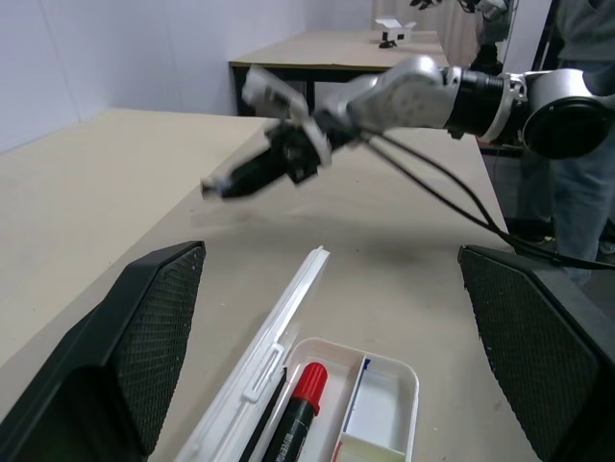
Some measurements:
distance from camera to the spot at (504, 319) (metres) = 0.081
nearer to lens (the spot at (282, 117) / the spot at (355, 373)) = spot at (355, 373)
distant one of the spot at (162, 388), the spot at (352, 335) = spot at (352, 335)
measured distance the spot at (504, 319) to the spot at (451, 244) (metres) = 0.313
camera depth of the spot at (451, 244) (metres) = 0.378
